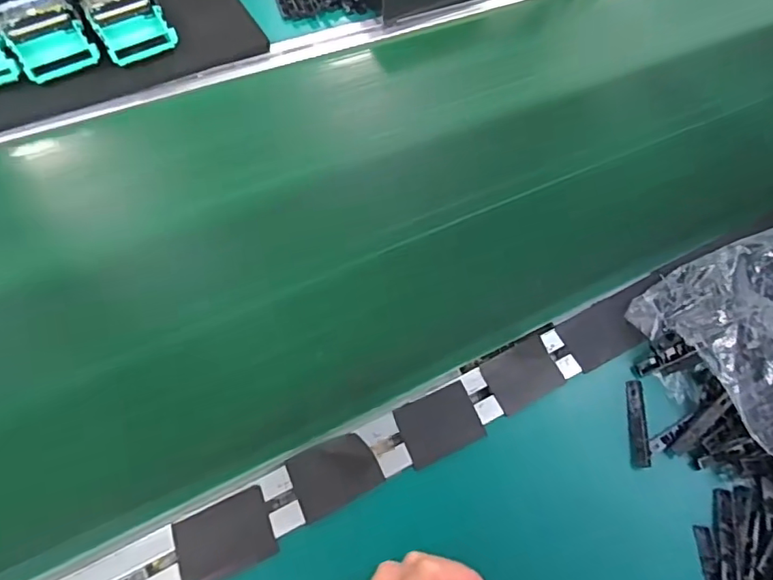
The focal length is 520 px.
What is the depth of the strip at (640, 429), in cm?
40.2
